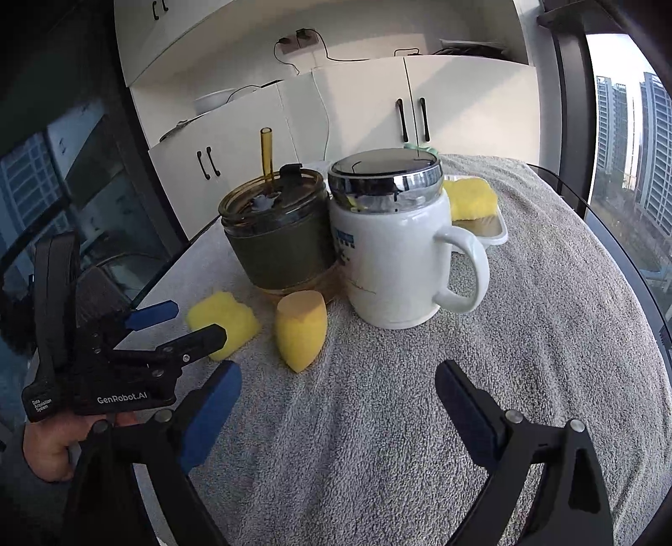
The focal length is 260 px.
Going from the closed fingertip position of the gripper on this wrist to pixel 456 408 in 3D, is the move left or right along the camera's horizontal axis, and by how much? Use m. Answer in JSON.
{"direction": "right", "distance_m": 0.045}

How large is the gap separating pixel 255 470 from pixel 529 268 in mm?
297

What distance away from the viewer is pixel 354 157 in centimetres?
16.5

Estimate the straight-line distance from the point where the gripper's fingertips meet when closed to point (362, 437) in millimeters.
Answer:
55

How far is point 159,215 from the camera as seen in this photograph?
1.028 metres

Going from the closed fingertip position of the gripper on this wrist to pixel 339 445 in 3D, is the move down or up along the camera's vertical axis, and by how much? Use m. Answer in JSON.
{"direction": "down", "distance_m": 0.057}

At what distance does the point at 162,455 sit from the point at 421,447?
0.133 meters

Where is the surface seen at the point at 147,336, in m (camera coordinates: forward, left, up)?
(0.256, 0.237, -0.056)

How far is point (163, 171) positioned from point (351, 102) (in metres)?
0.903

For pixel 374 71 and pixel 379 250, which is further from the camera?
pixel 374 71

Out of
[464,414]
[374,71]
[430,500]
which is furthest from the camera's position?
[374,71]

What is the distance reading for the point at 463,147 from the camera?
0.571 m

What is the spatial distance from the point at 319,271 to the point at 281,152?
0.720 m

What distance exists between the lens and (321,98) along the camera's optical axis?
0.586m

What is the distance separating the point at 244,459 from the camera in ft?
0.453

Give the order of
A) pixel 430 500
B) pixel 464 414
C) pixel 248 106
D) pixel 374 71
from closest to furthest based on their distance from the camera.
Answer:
pixel 464 414 < pixel 430 500 < pixel 374 71 < pixel 248 106

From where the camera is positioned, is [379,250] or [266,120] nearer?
[379,250]

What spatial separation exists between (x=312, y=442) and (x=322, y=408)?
25 millimetres

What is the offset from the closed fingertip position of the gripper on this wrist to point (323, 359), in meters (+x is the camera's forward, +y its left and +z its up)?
(0.058, 0.011, -0.014)

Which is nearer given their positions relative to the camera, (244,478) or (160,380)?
(160,380)

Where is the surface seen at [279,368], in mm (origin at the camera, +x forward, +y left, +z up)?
(191, 45, -60)

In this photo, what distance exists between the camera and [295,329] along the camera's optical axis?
0.170m

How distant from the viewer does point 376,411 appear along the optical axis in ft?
0.495

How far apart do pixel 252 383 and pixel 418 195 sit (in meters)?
0.176

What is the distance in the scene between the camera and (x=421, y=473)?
0.375 feet

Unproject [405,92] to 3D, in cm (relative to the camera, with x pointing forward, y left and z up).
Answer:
(51.6, -18.2, 53.0)

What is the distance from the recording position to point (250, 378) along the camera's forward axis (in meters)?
0.189
